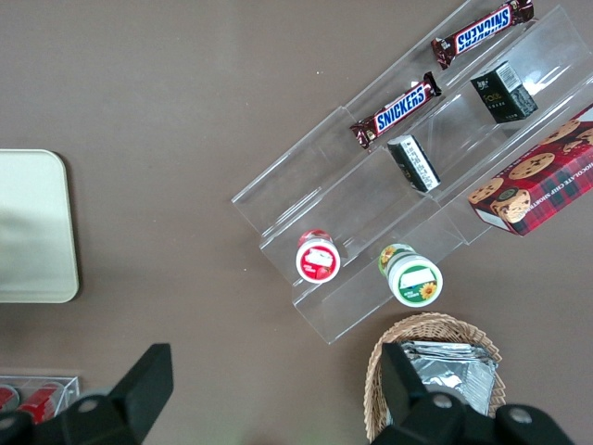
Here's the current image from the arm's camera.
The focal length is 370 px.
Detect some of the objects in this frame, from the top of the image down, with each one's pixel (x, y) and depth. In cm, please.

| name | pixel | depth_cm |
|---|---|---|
| chocolate bar | [367, 130] | 51.4 |
| chocolate bar | [406, 150] | 42.6 |
| clear plastic bin | [330, 150] | 58.2 |
| white lidded green jar | [415, 281] | 36.9 |
| wicker basket | [431, 326] | 62.4 |
| silver foil packet | [467, 372] | 57.8 |

